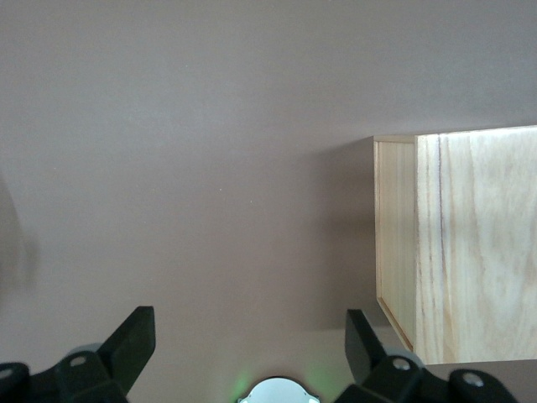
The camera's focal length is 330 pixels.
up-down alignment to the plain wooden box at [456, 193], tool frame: Up by 5.4 cm.
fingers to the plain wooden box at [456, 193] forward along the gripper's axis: 27.7 cm.
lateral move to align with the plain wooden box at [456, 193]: Right by 25.9 cm.
